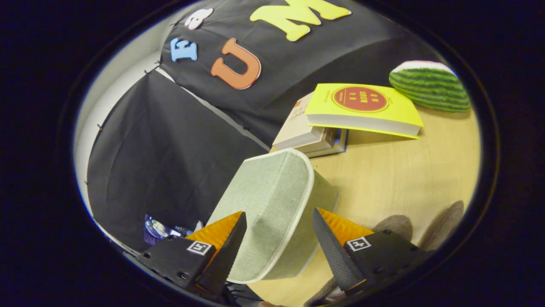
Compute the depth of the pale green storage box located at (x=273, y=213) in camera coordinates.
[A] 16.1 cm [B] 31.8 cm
A
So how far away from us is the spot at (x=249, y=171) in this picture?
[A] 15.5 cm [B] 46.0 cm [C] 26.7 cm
C
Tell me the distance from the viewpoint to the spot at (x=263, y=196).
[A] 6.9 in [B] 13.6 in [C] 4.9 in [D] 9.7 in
A
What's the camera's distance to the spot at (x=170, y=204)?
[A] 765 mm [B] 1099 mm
A
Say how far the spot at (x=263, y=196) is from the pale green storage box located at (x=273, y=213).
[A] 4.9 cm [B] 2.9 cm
B
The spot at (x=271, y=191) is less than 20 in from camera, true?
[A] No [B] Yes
B
